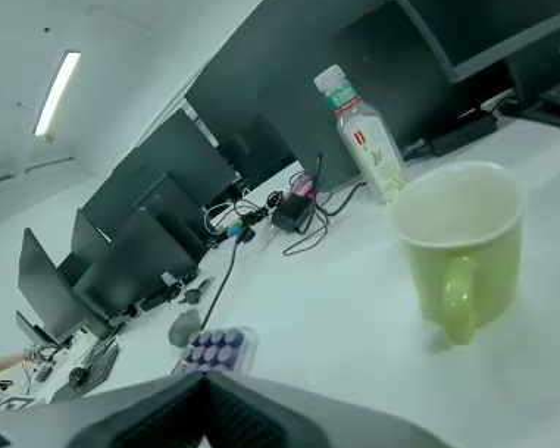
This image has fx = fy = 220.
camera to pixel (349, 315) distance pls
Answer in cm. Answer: 22.1
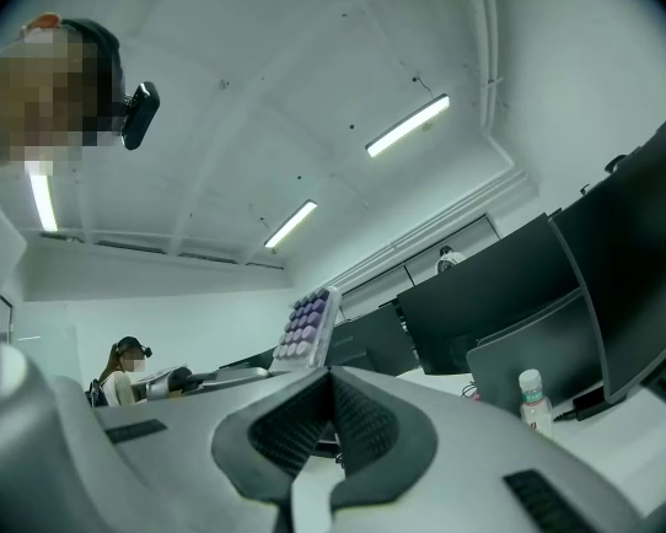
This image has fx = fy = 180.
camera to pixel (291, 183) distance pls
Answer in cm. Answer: 274.5
